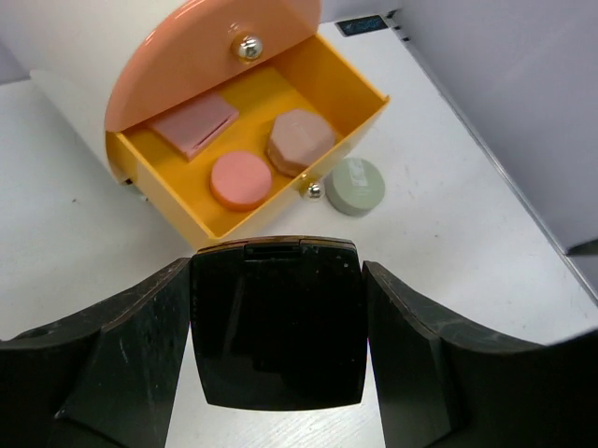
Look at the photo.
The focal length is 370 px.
What depth does the camera see pixel (319, 77) at?
38.0 cm.
Check whether the distance from the camera to pixel (447, 135) is below 100 cm. Reply YES or NO.
YES.
depth of pixel (75, 243)
37.9 cm.
need distance pixel (118, 159) to pixel (96, 393)
24.3 cm.
How much distance separates the camera from pixel (118, 159)?
28.1 cm.
Estimate the real-world distance between pixel (447, 135) and pixel (319, 77).
31.9 cm.
